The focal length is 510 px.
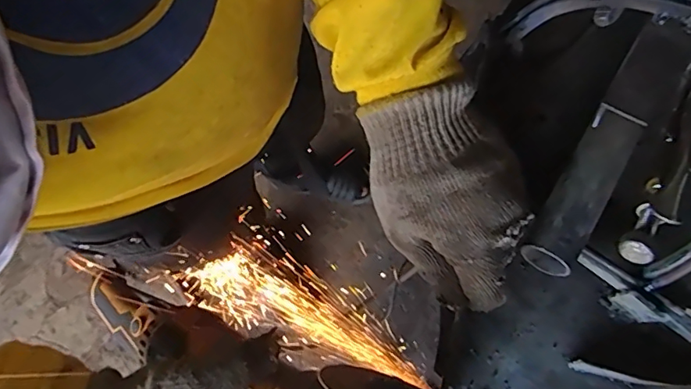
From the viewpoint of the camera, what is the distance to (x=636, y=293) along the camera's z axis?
307mm

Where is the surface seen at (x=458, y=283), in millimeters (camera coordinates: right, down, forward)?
(68, 54, 304)

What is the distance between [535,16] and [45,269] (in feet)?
4.052

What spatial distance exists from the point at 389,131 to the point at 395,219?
0.052 m

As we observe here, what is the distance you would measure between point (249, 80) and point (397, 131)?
0.302 ft

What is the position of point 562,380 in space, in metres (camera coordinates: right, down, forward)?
(0.139, 0.119, 0.322)

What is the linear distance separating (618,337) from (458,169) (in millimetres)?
165

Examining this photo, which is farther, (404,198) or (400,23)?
(404,198)

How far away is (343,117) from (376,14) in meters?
1.076

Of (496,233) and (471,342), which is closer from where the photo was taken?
(496,233)

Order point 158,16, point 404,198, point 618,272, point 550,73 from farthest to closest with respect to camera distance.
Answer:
point 550,73
point 618,272
point 404,198
point 158,16

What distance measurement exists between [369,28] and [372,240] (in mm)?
972

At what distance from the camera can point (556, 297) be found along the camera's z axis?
336 millimetres

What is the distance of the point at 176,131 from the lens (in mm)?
280

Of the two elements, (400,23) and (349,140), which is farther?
(349,140)

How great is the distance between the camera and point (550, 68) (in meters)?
0.375

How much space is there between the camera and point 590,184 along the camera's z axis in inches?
12.17

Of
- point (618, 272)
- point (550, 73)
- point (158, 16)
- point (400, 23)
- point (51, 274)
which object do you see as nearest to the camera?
point (158, 16)

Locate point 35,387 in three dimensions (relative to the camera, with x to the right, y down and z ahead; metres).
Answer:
(-0.181, 0.113, 0.299)

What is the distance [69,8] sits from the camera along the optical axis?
210 millimetres

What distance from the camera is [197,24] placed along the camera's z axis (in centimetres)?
24.5

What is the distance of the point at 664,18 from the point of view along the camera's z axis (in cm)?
29.0

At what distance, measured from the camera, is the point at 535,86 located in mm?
378
